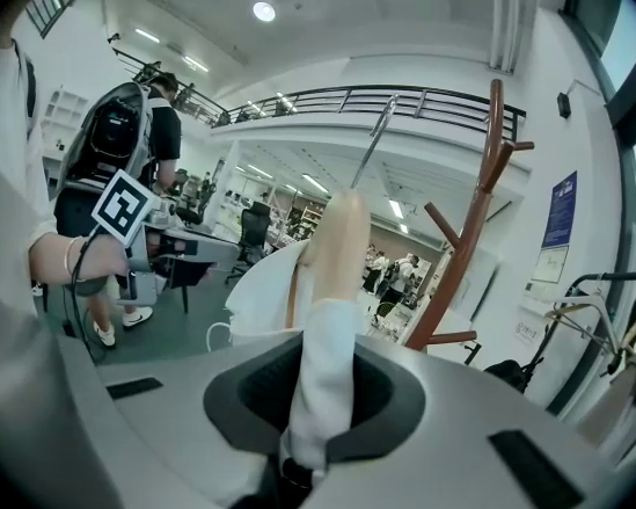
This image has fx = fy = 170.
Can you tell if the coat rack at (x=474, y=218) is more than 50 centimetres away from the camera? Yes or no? No
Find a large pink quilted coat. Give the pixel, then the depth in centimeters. No large pink quilted coat in view, so I can't say.
